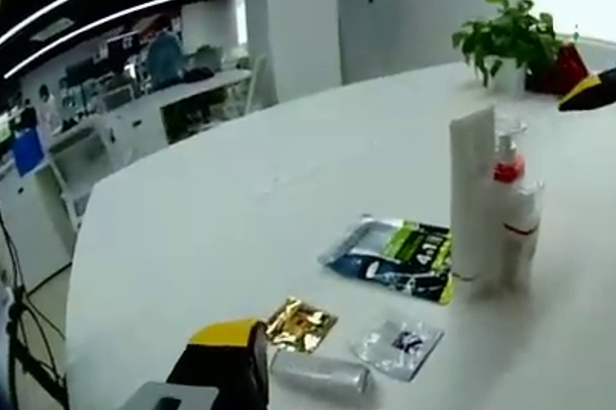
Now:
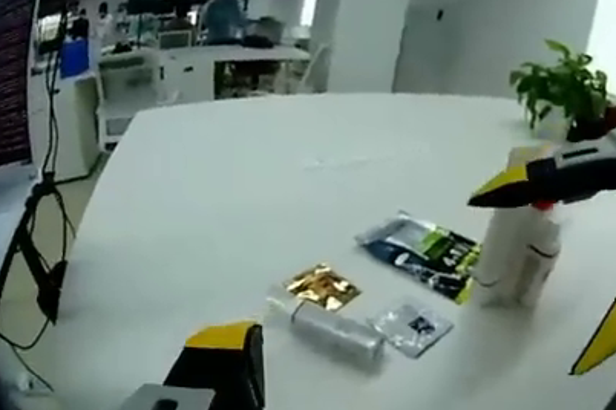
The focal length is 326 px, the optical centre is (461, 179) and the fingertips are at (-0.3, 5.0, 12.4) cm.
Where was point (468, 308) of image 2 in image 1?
[454, 307]
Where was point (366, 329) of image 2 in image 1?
[349, 363]
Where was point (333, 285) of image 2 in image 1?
[307, 320]
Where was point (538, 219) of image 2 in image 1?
[507, 194]
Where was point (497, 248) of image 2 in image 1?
[469, 236]
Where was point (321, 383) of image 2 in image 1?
out of view
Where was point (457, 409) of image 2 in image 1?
out of view
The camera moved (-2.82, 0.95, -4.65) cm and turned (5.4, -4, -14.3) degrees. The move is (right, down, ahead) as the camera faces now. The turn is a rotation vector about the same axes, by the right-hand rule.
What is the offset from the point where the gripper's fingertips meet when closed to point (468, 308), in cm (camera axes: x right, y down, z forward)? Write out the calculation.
Same point in image 1: (454, 307)
Lens distortion: small
With the camera's turn undone = (454, 307) rotated by (-5.4, 4, 14.3) degrees = (440, 340)
Shift in y = 340 − 308 = 32 px
Pixels from centre = 340 − 179 = 161 px
Depth = (focal length × move down − pixels from centre × move ahead) / shift = (326 × 0.95 − 161 × (-4.65)) / 32 = (309.7 − (-748.65)) / 32 = 1058.35 / 32 = 33.1 cm
Right of the camera ≈ 0.7 cm
Down from the camera ≈ 13.9 cm
From the fingertips = (right, down, depth) − fingertips = (0.7, 13.9, 33.1) − (-0.3, 5.0, 12.4) = (1.0, 8.9, 20.7) cm
Would closing now pinch that exact spot? no
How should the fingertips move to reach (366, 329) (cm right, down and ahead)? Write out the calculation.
Same point in image 1: (349, 363)
Lens distortion: too large to triangulate
Depth ≈ 25.5 cm
Right of the camera ≈ -8.3 cm
Down from the camera ≈ 13.2 cm
From the fingertips = (right, down, depth) − fingertips = (-8.3, 13.2, 25.5) − (-0.3, 5.0, 12.4) = (-8.0, 8.2, 13.1) cm
Would closing now pinch that exact spot? no
